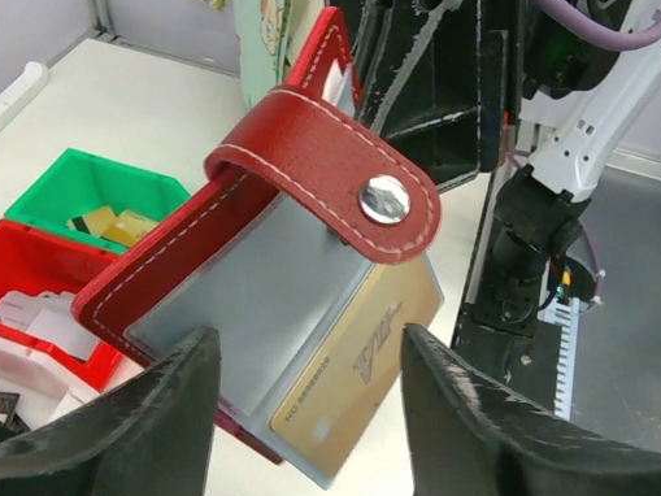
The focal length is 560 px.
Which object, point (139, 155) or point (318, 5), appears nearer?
point (318, 5)

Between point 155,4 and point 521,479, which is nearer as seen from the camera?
point 521,479

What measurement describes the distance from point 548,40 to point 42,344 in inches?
17.99

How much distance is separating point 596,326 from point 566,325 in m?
0.036

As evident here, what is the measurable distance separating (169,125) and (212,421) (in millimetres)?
734

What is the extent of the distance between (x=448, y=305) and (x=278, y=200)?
54.2cm

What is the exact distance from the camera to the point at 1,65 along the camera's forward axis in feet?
2.689

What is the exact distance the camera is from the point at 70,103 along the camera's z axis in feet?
2.712

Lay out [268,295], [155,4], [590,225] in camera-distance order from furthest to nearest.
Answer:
[155,4], [590,225], [268,295]

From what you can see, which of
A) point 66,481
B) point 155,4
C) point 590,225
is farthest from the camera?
point 155,4

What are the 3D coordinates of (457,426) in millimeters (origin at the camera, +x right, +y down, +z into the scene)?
(21, 30, 94)

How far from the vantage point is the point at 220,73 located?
90.9cm

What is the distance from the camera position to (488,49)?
0.639ft

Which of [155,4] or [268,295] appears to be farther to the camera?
[155,4]

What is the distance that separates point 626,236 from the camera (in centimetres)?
74.8

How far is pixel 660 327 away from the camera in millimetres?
654

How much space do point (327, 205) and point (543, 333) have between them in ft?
1.937

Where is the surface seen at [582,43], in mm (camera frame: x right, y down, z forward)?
(129, -105, 294)

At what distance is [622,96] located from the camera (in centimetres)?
51.1

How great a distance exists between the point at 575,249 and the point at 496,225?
0.106 m

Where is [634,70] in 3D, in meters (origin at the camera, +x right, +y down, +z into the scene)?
(0.265, -0.155, 0.499)

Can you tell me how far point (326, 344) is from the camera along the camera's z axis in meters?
0.177

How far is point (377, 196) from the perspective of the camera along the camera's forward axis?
107 millimetres
